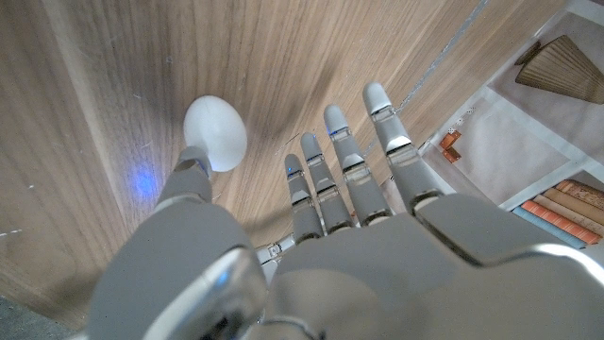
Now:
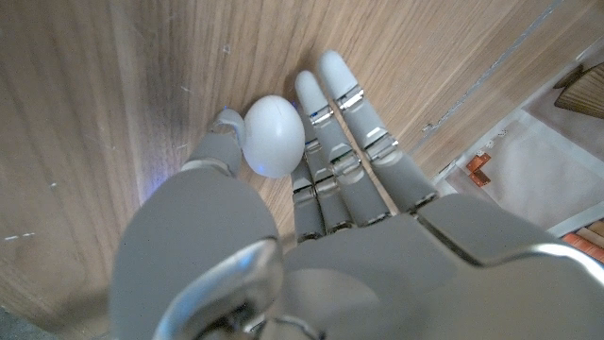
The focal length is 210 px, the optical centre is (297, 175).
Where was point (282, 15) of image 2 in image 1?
[216, 27]
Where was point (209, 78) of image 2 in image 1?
[159, 86]
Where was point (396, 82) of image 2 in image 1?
[346, 73]
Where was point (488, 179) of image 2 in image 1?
[459, 155]
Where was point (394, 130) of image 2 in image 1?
[355, 117]
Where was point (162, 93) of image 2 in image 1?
[117, 101]
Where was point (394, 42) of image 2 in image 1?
[333, 39]
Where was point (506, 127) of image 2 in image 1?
[474, 105]
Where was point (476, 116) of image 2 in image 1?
[440, 96]
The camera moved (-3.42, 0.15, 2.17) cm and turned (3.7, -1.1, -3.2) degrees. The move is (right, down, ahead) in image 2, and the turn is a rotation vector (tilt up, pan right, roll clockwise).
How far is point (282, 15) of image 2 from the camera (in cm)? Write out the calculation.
Match in image 1: (216, 27)
Lens distortion: small, but non-square pixels can throw off triangulation
Depth ≈ 11.1 cm
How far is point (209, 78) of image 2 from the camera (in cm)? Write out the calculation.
Match in image 1: (159, 86)
Lens distortion: small, but non-square pixels can throw off triangulation
Depth ≈ 11.8 cm
